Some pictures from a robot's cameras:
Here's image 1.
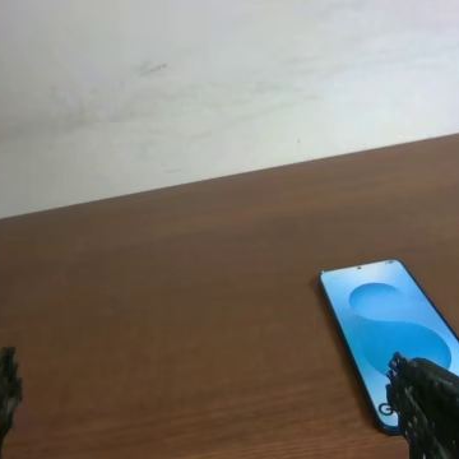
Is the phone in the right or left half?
right
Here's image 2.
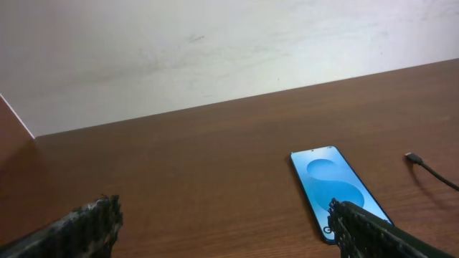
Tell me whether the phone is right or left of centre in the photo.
right
